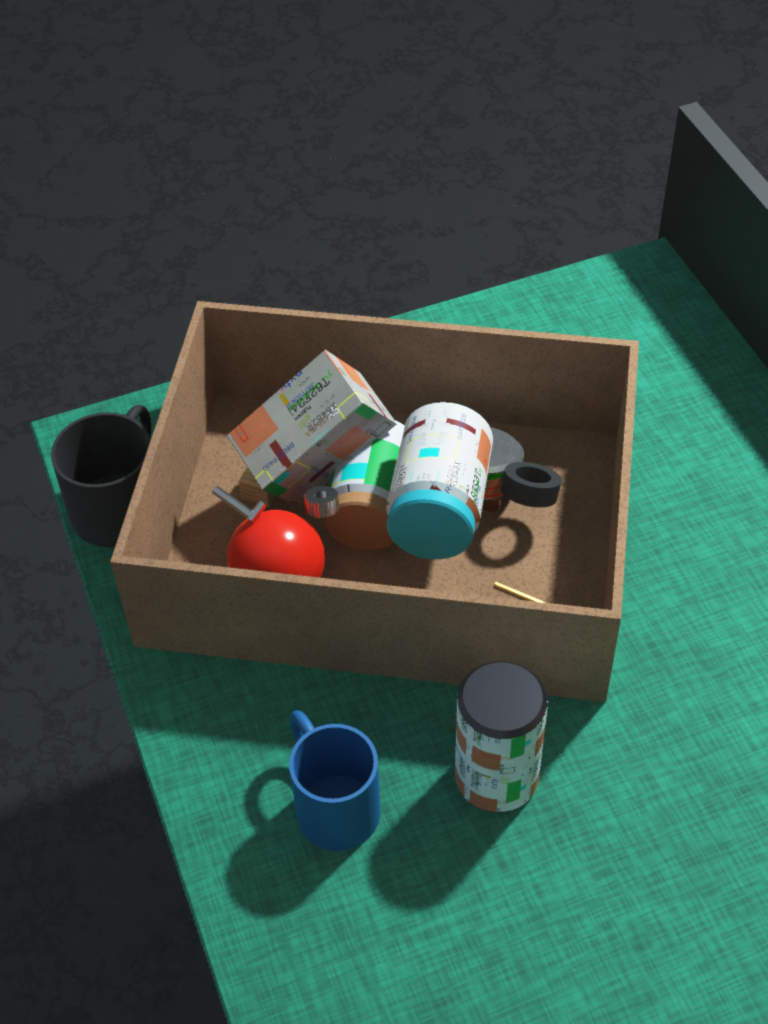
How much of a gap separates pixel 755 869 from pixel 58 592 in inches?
50.33

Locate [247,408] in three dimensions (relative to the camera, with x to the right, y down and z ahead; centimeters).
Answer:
(-13.1, -10.0, 142.7)

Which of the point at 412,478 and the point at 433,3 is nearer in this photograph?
the point at 412,478

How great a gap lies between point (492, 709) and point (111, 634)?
0.37 metres

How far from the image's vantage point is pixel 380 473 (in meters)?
1.28

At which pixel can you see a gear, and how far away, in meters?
(321, 501), 1.248 meters

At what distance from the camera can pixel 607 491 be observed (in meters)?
1.35

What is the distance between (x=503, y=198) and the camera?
2.67 meters

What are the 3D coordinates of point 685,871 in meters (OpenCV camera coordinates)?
(0.228, 0.272, 1.122)

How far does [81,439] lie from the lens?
1327mm

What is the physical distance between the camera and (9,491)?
2.27 metres

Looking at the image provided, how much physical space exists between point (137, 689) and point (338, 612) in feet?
0.63

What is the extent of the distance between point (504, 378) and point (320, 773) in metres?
0.41

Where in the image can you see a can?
(499, 735)

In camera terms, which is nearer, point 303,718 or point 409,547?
point 303,718

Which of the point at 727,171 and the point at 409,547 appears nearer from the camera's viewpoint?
the point at 409,547

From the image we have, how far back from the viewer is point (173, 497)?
131.3 centimetres

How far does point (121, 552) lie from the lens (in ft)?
3.85

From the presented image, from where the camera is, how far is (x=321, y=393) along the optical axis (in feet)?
4.11
